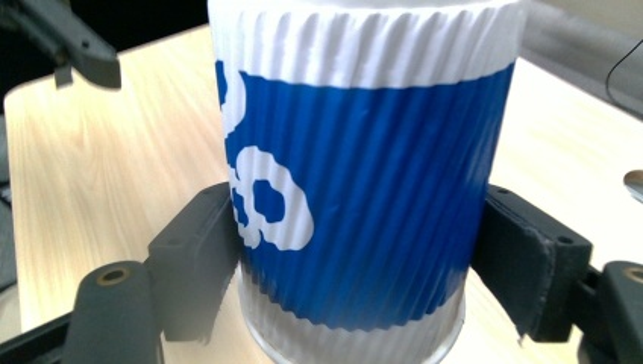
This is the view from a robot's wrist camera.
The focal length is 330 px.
Q: what depth is the spot at 76,182 at
A: 32.9 cm
Q: Which of the cup at pixel 357,188 and the spot at 67,234 is at the front, depth-wise?
A: the cup at pixel 357,188
Q: I need the depth offset of the spot at 203,62 relative to the spot at 570,191, please.
A: 14.2 cm
Q: The spot at 67,234 and the cup at pixel 357,188: distance?
A: 33.8 cm
Q: camera distance: the spot at 423,251 less than the spot at 149,65? Yes or no?
A: yes
Q: Checking: how far is the spot at 81,228 from my camera right now?
A: 29.9 cm
